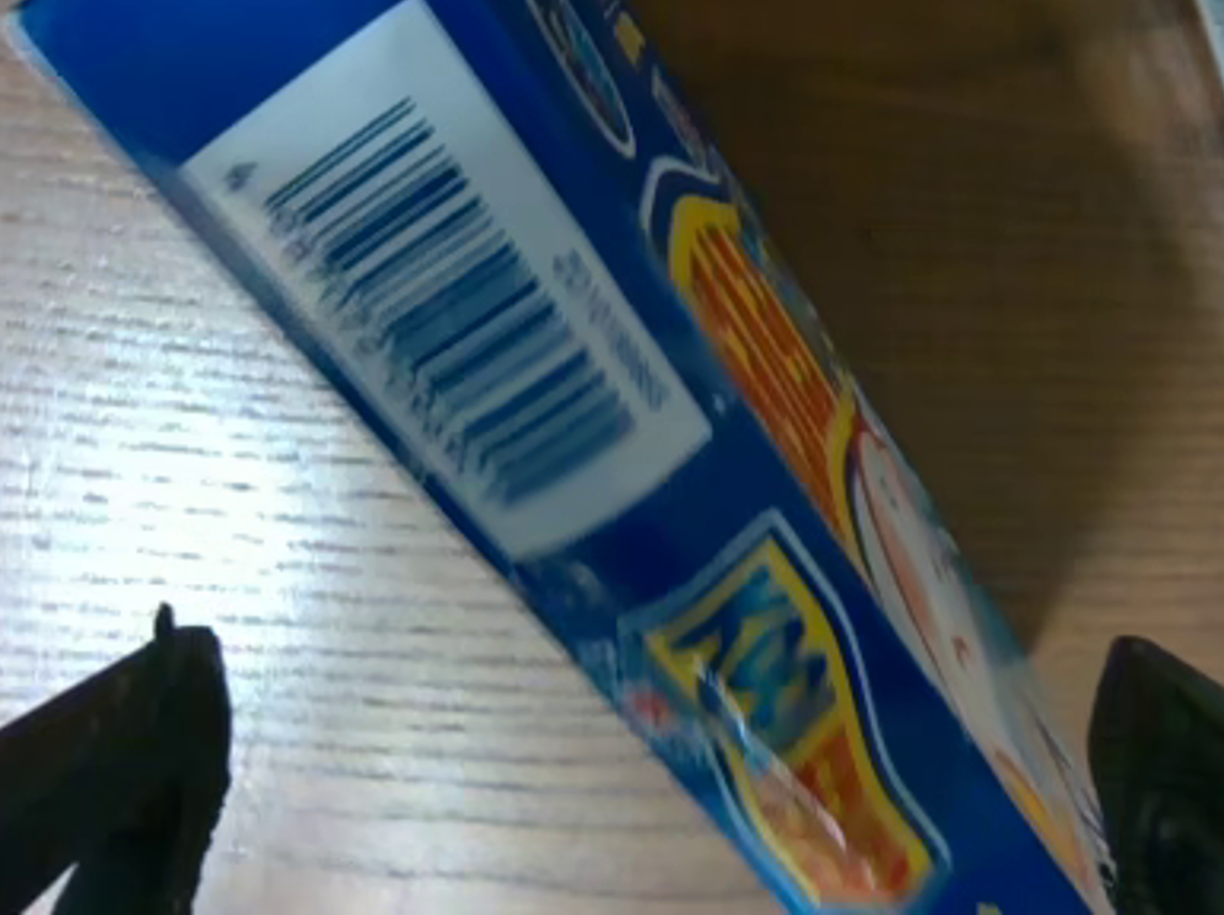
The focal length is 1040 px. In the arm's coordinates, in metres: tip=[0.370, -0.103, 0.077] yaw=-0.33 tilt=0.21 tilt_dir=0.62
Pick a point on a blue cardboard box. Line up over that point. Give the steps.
Blue cardboard box: at (332, 27)
Going straight down, the gripper lands at: (656, 717)
Error right in the picture ≈ -0.021 m
Error up in the picture ≈ 0.059 m
Picture right, in the arm's axes = (cos(yaw), sin(yaw)) = (cos(-0.33), sin(-0.33)) = (0.946, -0.324)
Picture up, in the arm's axes = (-sin(yaw), cos(yaw)) = (0.324, 0.946)
Move = error right × picture right + error up × picture up = -0.021 × (0.946, -0.324) + 0.059 × (0.324, 0.946) = (-0.001, 0.063) m
New position = tip + move = (0.370, -0.103) + (-0.001, 0.063) = (0.369, -0.040) m
Length of the move = √((-0.001)² + 0.063²) = 0.063 m
Lined up before the move (within 0.02 m)? 0.063 ≥ 0.02, so no
